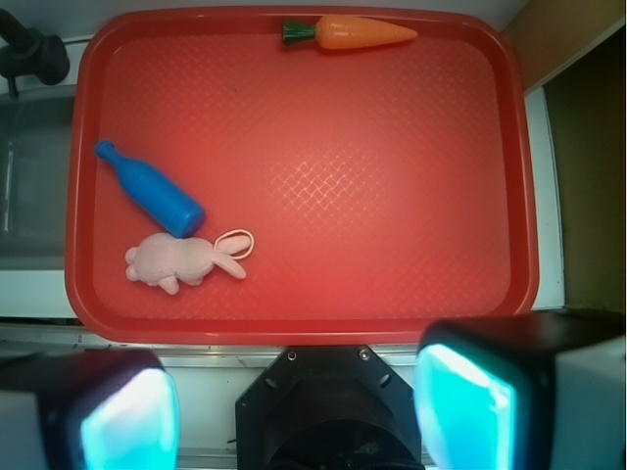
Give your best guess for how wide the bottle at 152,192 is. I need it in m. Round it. About 0.03 m
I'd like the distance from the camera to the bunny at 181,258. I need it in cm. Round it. About 25 cm
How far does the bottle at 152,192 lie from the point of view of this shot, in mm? About 255 mm
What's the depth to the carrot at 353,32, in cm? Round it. About 28 cm
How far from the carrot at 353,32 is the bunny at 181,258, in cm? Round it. About 25 cm
